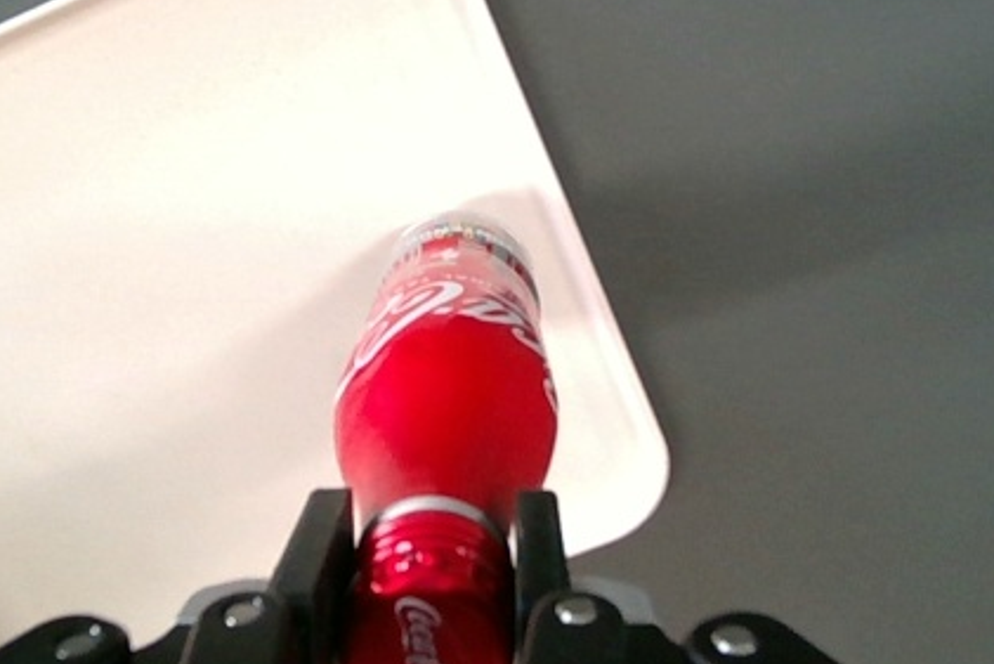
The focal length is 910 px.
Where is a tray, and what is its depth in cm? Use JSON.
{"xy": [46, 284], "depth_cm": 32.7}
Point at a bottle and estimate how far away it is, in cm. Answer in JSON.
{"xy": [445, 398], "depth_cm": 17.8}
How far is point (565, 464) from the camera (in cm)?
34.8
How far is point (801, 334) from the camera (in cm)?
34.0
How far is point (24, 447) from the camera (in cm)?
34.2
